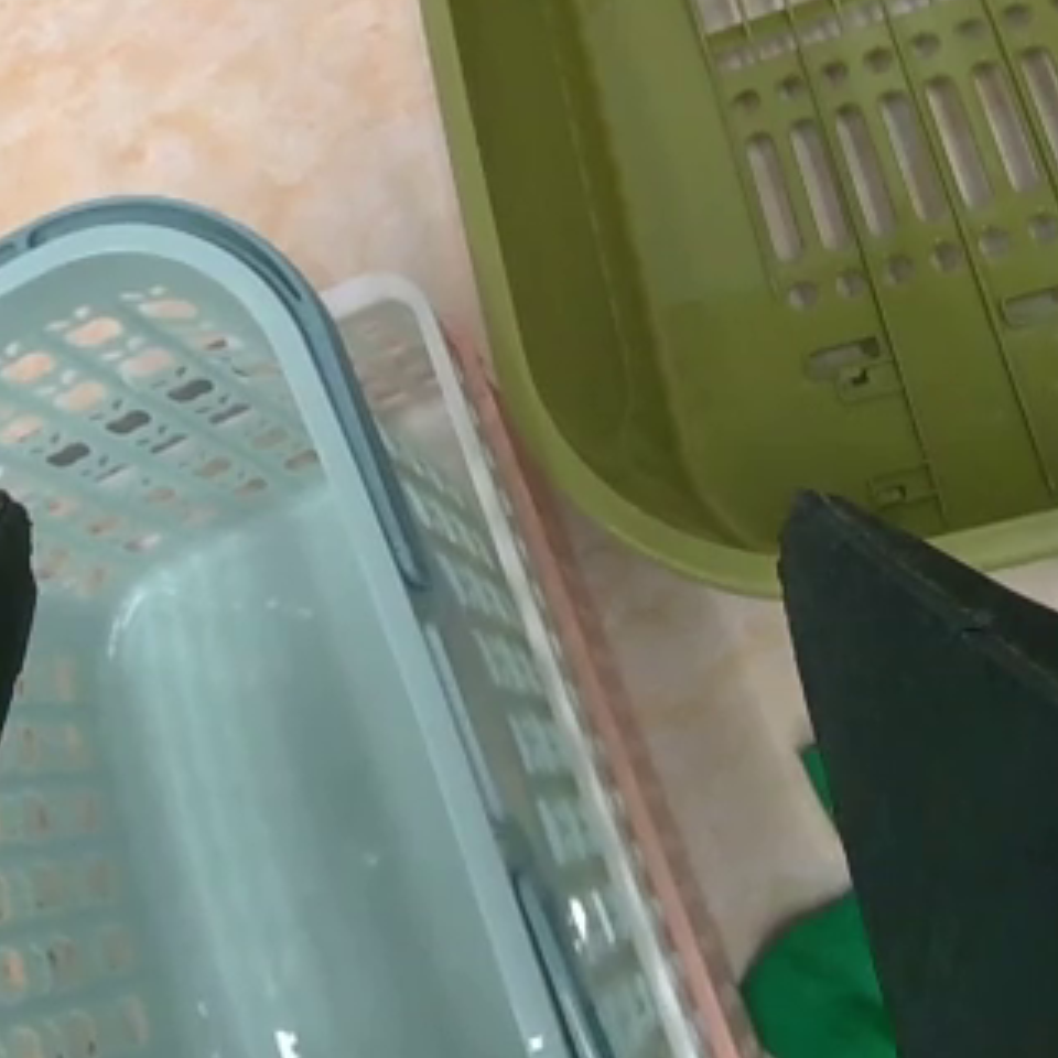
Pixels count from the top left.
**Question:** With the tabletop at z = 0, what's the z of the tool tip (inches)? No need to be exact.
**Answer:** 12 inches

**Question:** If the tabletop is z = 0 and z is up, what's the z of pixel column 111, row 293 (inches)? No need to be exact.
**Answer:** 8 inches

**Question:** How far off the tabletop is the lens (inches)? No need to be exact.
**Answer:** 18 inches

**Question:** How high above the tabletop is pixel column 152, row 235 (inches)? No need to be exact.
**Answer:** 8 inches

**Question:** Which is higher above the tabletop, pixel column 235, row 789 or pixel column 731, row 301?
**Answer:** pixel column 235, row 789

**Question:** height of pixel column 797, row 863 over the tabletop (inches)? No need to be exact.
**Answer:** 0 inches

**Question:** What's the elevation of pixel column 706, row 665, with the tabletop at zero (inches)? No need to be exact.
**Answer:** 0 inches

